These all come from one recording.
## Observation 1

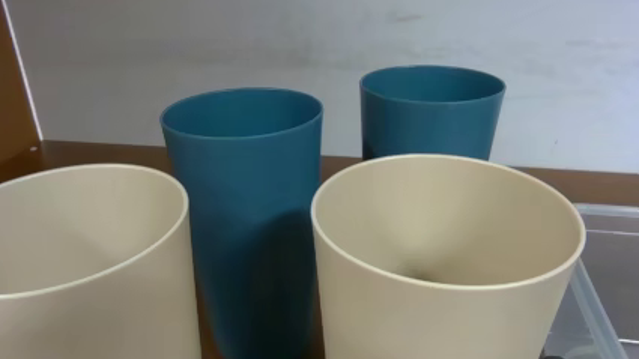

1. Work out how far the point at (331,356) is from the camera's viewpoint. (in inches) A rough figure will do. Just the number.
7
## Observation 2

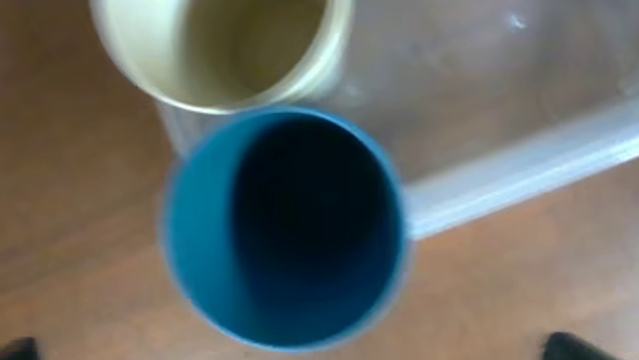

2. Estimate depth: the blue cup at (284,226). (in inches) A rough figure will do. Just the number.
14
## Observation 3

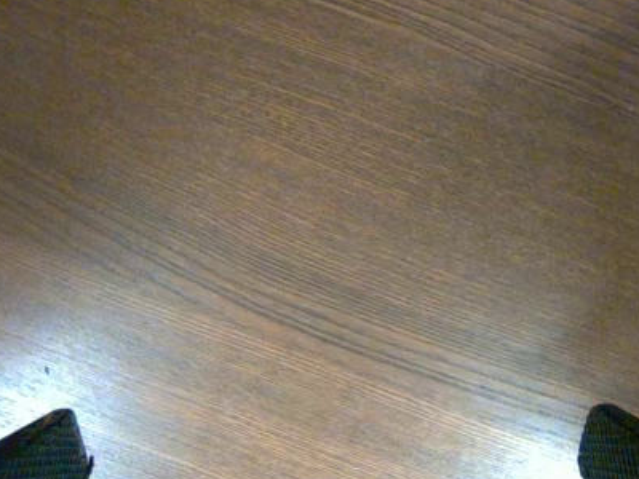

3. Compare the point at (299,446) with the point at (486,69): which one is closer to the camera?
point at (486,69)
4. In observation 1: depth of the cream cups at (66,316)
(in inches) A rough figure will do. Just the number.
5
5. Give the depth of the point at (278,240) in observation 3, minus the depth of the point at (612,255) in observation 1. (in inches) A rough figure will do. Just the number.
-6
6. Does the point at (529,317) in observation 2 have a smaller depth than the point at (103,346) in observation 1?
Nope
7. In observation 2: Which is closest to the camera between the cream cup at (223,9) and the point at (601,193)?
cream cup at (223,9)
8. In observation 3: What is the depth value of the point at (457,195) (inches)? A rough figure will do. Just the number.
10
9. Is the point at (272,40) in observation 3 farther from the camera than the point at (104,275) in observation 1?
Yep
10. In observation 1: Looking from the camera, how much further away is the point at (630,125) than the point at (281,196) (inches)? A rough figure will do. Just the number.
12
